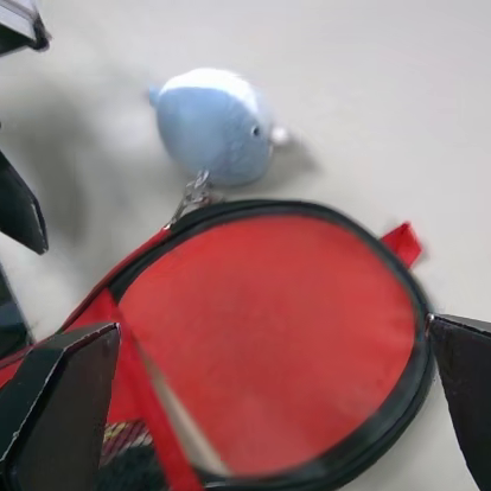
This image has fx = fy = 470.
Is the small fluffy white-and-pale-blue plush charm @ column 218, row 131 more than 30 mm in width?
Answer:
Yep.
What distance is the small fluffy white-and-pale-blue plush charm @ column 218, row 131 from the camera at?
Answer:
The depth is 0.274 m.
